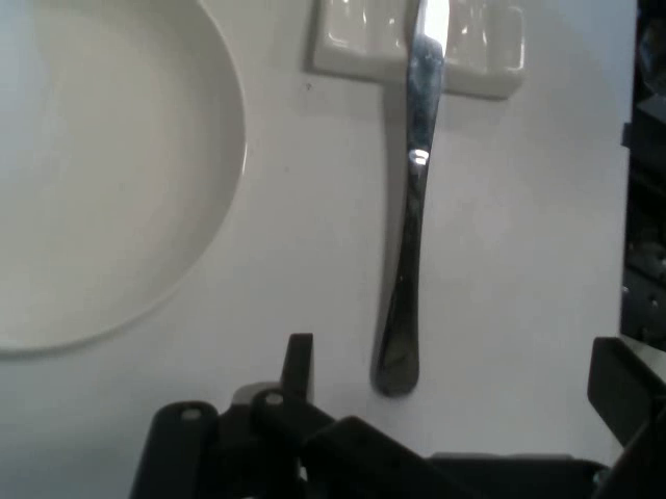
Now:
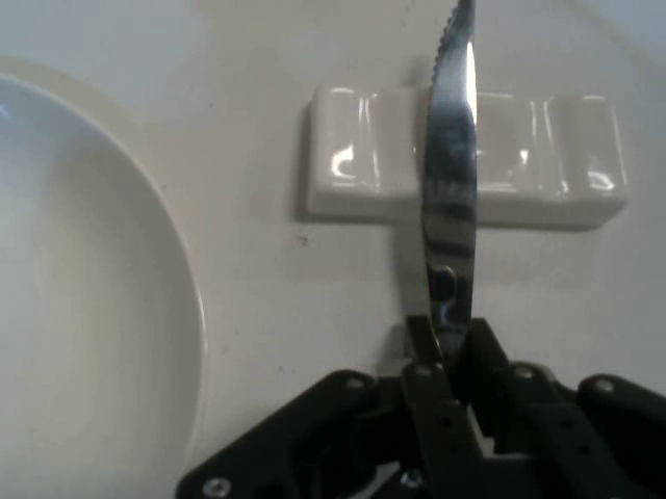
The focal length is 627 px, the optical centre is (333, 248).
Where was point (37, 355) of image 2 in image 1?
[125, 138]
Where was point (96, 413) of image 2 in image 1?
[164, 180]
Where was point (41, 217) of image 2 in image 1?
[128, 45]
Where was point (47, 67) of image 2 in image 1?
out of view
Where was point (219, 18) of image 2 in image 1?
out of view
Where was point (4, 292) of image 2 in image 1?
[101, 94]
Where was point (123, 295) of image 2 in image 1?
[184, 105]
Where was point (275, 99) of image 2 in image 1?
out of view
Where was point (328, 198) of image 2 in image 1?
[329, 54]
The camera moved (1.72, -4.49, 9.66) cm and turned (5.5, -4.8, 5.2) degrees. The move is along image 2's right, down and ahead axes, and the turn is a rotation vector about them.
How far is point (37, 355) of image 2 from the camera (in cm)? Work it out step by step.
Match in image 1: (125, 138)
Lens distortion: small
Corrected for the turn = (125, 138) rotated by (-5.5, 4.8, -5.2) degrees = (178, 217)
Disparity in x = 178 - 37 = 141 px
Pixels from centre = 178 - 333 = -155 px
Depth = (focal length * move right - pixels from centre * move ahead) / disparity = (627 * 1.72 - (-155) * 9.66) / 141 = (1078.44 - (-1497.3)) / 141 = 2575.74 / 141 = 18.3 cm
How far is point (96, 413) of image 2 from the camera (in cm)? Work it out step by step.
Match in image 1: (164, 180)
Lens distortion: small
Corrected for the turn = (164, 180) rotated by (-5.5, 4.8, -5.2) degrees = (217, 254)
Disparity in y = 254 - 413 = -159 px
Pixels from centre = 254 - 248 = 6 px
Depth = (focal length * move down - pixels from centre * move ahead) / disparity = (627 * (-4.49) - 6 * 9.66) / (-159) = (-2815.23 - 57.96) / (-159) = -2873.19 / (-159) = 18.1 cm
